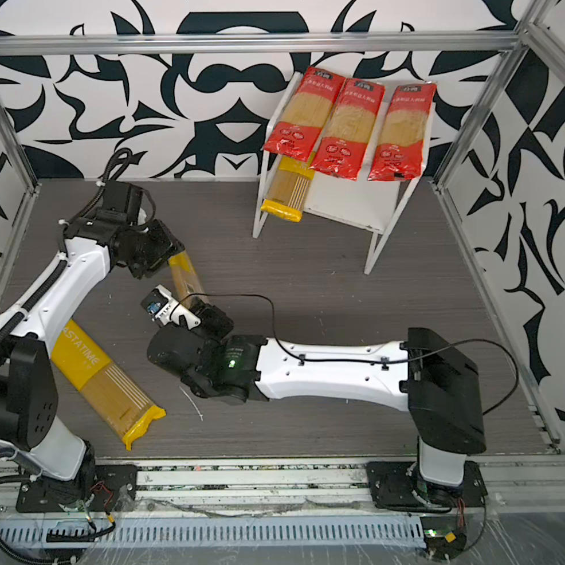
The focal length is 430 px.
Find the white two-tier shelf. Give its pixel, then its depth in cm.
(290, 188), 97.1 cm
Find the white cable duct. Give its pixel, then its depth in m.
(382, 530), 0.720 m
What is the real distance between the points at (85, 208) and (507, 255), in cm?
95.3
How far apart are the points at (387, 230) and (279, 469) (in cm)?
51.2
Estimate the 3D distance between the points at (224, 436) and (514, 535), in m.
0.497
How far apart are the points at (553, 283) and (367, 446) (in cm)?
50.1
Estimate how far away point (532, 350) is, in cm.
94.4
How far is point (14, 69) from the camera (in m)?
1.015
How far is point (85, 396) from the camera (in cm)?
84.8
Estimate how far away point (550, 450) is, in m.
0.818
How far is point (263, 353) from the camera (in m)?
0.556
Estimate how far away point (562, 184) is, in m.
0.855
